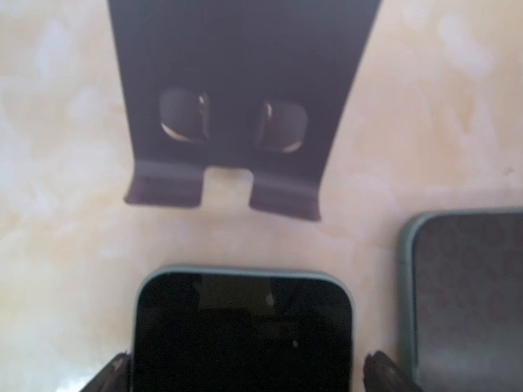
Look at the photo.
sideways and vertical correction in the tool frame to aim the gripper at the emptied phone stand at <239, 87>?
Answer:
0.1 inches left, 3.2 inches up
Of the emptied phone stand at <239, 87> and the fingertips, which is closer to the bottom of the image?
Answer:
the fingertips
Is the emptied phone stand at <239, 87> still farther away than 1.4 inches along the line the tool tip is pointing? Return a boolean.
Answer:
false
